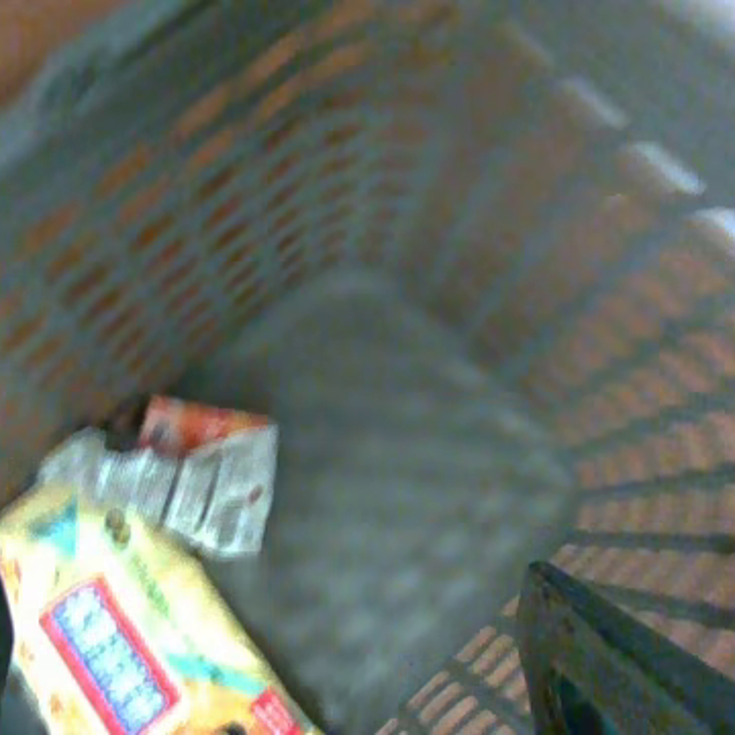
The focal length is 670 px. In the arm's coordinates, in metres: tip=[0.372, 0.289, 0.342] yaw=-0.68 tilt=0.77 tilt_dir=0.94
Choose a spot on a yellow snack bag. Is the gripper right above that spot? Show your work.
Yellow snack bag: pixel (137, 660)
Spot straight below the gripper: (285, 585)
Gap right in the picture ≈ -0.079 m
Gap up in the picture ≈ -0.039 m
Picture right, in the arm's axes = (cos(yaw), sin(yaw)) = (cos(-0.68), sin(-0.68)) = (0.778, -0.629)
Picture up, in the arm's axes = (-sin(yaw), cos(yaw)) = (0.629, 0.778)
Move = gap right · picture right + gap up · picture up = -0.079 · (0.778, -0.629) + (-0.039) · (0.629, 0.778) = (-0.086, 0.019) m
New position = tip + move = (0.372, 0.289) + (-0.086, 0.019) = (0.286, 0.308) m
Length of the move = √((-0.086)² + 0.019²) = 0.088 m
Lined up (within 0.02 m)? 0.088 ≥ 0.02, so no
